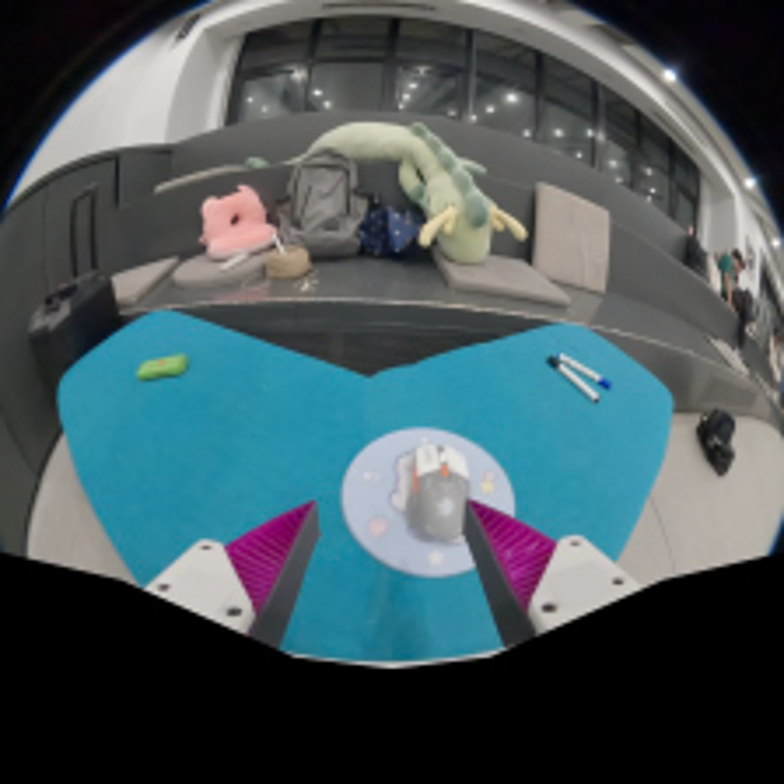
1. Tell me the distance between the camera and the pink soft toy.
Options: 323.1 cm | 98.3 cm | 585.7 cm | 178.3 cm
98.3 cm
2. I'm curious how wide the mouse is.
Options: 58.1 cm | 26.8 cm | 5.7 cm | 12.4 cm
5.7 cm
